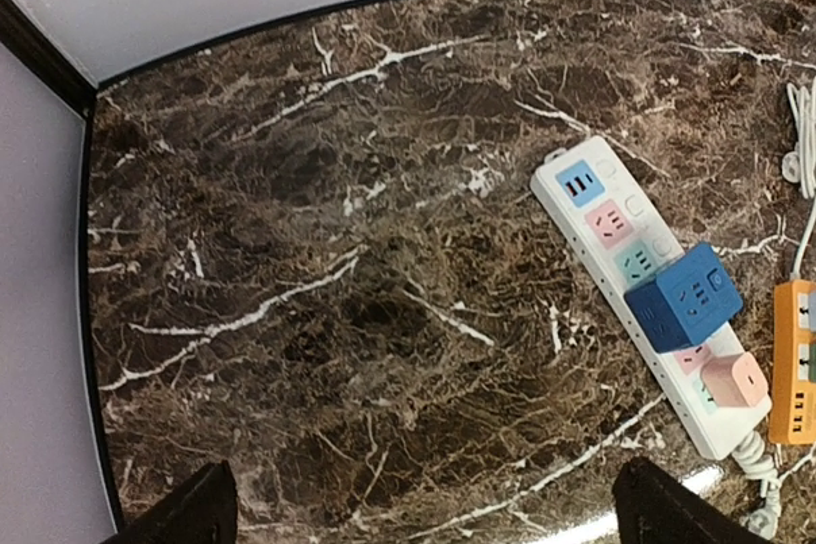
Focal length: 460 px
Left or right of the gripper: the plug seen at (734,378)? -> Right
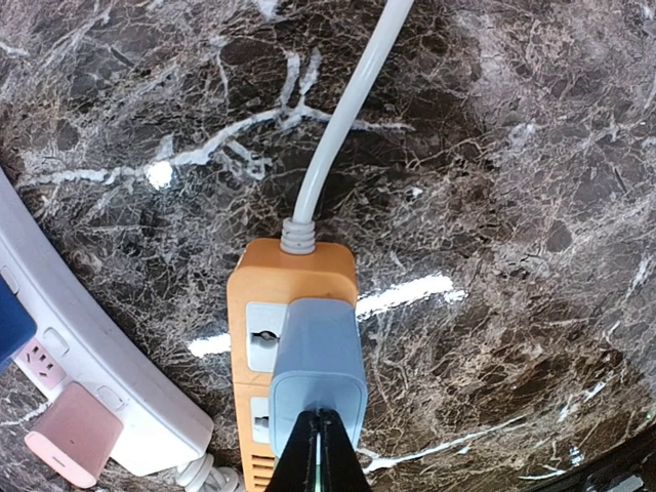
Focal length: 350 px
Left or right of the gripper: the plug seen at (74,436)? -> Left
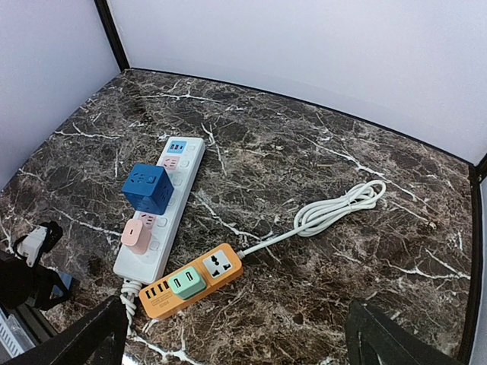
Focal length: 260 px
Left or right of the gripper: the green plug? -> Left
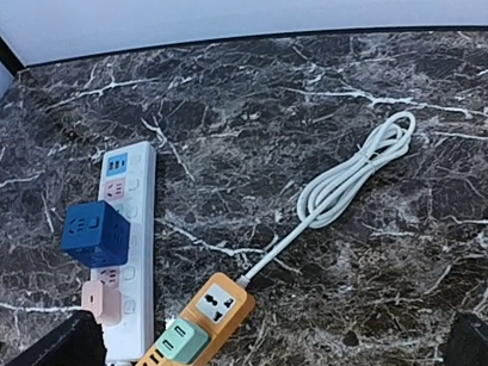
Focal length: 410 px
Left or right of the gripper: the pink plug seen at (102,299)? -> Left
